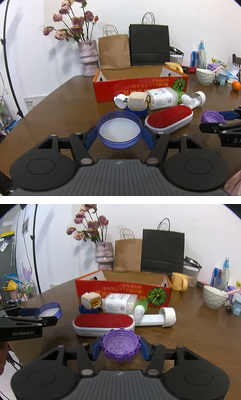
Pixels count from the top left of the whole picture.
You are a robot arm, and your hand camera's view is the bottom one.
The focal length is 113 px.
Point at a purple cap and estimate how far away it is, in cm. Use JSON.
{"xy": [120, 345], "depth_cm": 13.3}
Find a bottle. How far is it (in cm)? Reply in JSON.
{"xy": [119, 302], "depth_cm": 27.2}
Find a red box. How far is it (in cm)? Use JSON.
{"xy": [120, 291], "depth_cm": 33.9}
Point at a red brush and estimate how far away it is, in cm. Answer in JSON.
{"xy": [104, 322], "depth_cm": 21.9}
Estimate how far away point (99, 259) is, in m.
0.69
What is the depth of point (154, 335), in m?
0.23
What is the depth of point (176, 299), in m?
0.39
